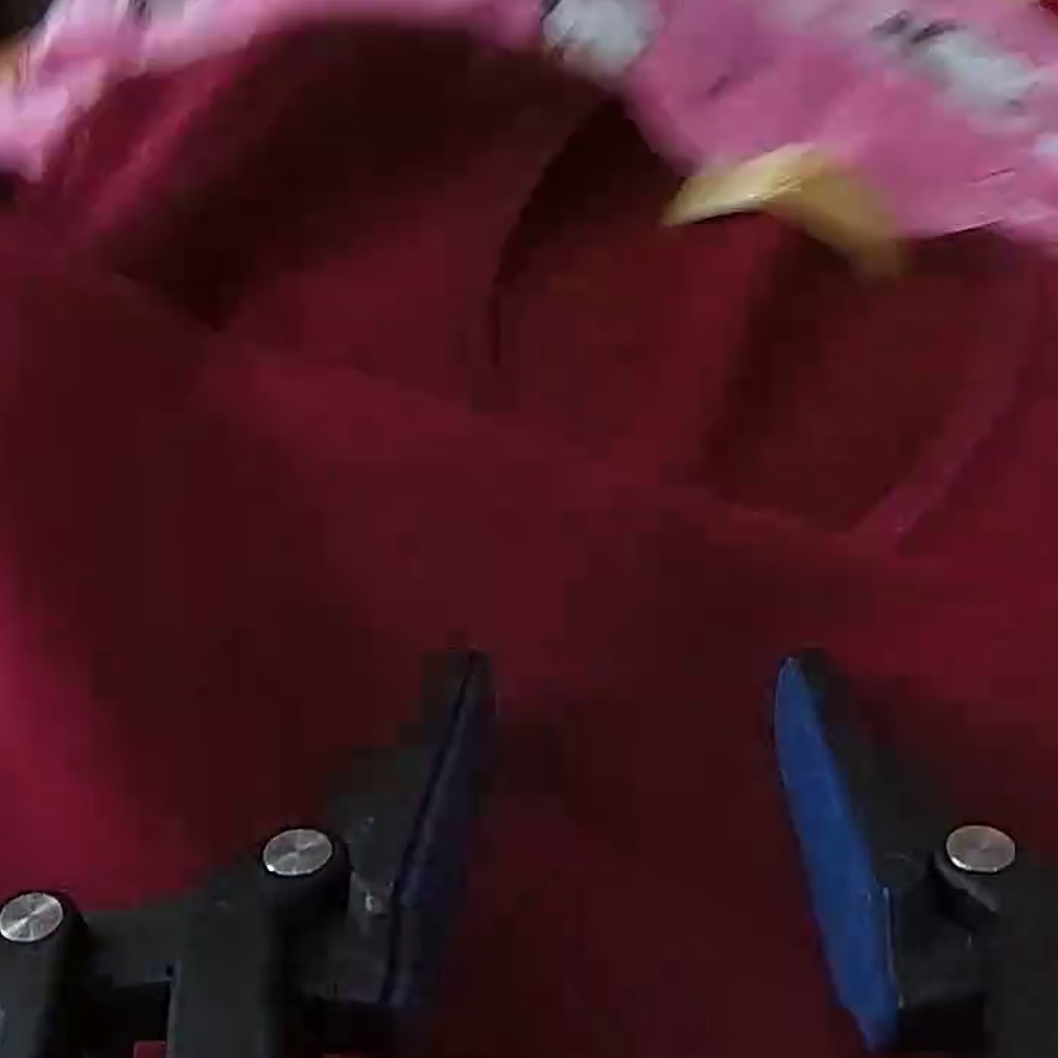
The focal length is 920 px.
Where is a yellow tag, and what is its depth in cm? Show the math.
Pixel: (805, 186)
Opposite edges: (698, 174), (892, 224)
Size in the image = √((892 - 698)² + (224 - 174)²) = 200 px
Physical size ≈ 4.0 cm
Depth = focal length · physical size / size in the image = 920 · 4.0 / 200 = 18.4 cm
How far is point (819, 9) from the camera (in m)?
0.262
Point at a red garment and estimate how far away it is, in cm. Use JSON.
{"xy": [343, 361], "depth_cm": 14.9}
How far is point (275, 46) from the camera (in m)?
0.153
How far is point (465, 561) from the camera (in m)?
0.124
